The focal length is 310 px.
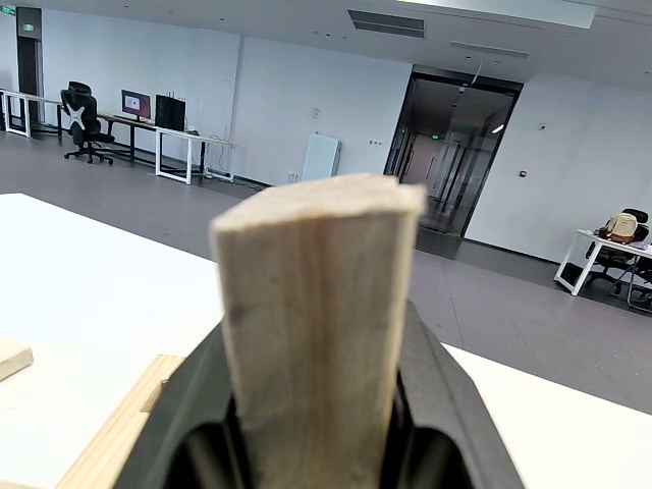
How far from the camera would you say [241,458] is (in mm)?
60

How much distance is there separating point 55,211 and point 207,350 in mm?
764

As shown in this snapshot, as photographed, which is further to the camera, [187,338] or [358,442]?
[187,338]

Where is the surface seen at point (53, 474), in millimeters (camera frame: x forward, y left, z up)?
(197, 177, -137)

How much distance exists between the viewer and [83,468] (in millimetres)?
189

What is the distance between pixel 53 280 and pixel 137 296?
4.23 inches

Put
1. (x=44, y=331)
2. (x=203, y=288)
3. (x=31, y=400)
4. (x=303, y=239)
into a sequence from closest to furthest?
(x=303, y=239) < (x=31, y=400) < (x=44, y=331) < (x=203, y=288)

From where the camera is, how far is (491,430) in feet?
0.181

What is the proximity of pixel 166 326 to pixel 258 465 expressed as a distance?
0.363 m

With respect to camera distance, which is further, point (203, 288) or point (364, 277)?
point (203, 288)

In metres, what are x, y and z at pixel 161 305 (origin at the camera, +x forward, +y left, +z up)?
(0.413, 0.218, -0.055)

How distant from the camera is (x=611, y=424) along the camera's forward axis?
38.4 centimetres

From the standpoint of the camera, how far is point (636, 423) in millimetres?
395

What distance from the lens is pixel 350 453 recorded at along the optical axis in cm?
6.1

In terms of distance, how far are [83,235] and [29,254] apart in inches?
3.95

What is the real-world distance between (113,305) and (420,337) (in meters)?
0.432

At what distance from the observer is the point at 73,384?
272mm

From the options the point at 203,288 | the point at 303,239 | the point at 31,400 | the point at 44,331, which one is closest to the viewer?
the point at 303,239

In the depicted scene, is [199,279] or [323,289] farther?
[199,279]

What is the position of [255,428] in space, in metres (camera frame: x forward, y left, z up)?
(0.059, 0.013, -0.031)

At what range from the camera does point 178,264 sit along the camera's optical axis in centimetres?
53.0

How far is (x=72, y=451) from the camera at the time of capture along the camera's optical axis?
0.215 meters

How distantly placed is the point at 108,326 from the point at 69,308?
0.059m
